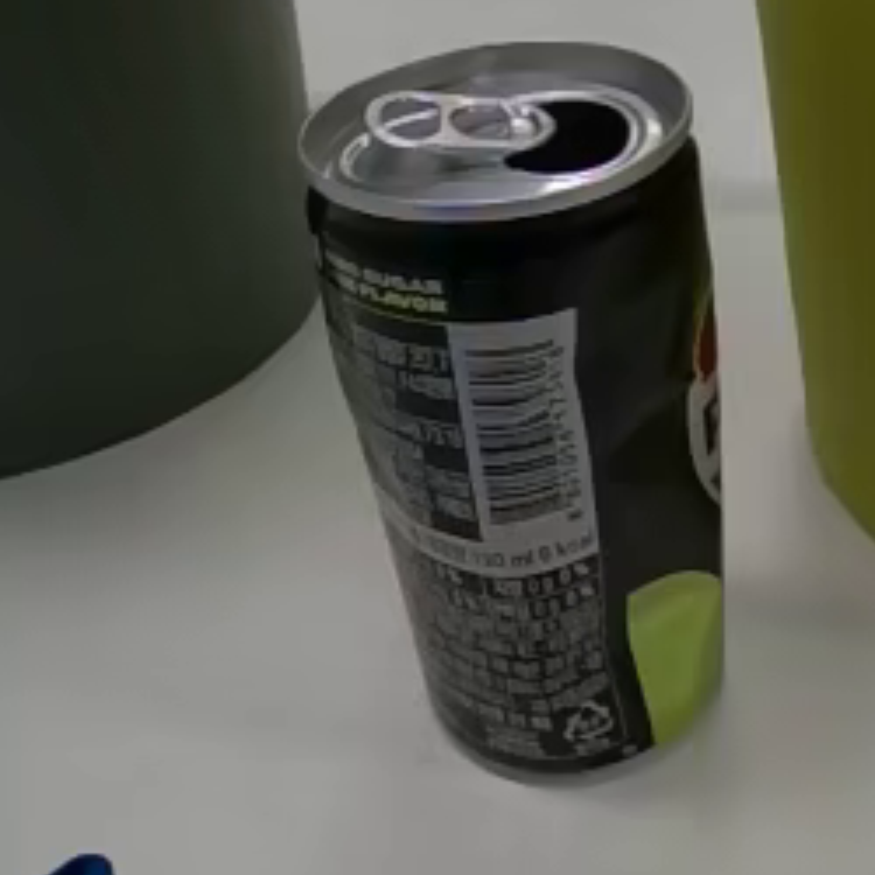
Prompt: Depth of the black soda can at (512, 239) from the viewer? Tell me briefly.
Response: The distance between the lens and the black soda can at (512, 239) is 0.16 m.

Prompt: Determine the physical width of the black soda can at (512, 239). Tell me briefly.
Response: The physical width of the black soda can at (512, 239) comes out to 0.05 m.

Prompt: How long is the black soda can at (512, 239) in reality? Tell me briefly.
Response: Lengthwise, the black soda can at (512, 239) comes in at around 0.11 m.

